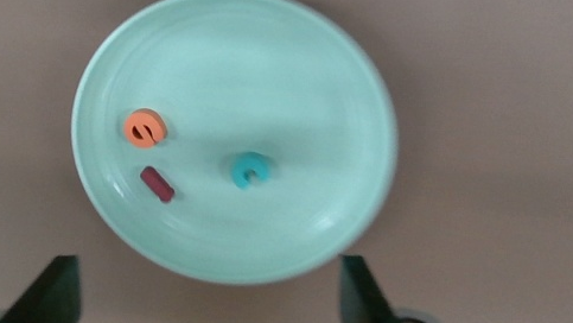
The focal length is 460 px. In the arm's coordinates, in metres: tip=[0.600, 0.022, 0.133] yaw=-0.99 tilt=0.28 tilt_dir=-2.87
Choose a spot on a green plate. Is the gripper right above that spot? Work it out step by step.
Green plate: at (244, 70)
Spot straight below the gripper: (241, 112)
Gap right in the picture ≈ 0.003 m
Gap up in the picture ≈ 0.028 m
Picture right, in the arm's axes = (cos(yaw), sin(yaw)) = (cos(-0.99), sin(-0.99)) = (0.549, -0.836)
Picture up, in the arm's axes = (-sin(yaw), cos(yaw)) = (0.836, 0.549)
Move = gap right · picture right + gap up · picture up = 0.003 · (0.549, -0.836) + 0.028 · (0.836, 0.549) = (0.025, 0.013) m
New position = tip + move = (0.600, 0.022) + (0.025, 0.013) = (0.625, 0.035) m
Distance to move = √(0.025² + 0.013²) = 0.028 m
Lined up (within 0.02 m)? 0.028 ≥ 0.02, so no
